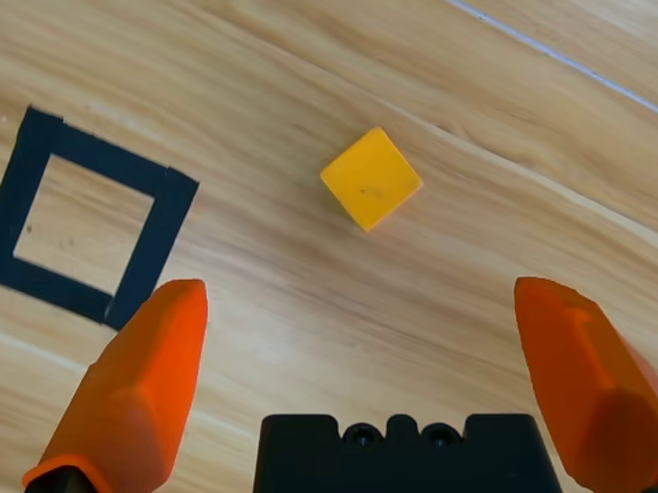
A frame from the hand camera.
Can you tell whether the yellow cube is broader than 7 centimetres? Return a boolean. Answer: false
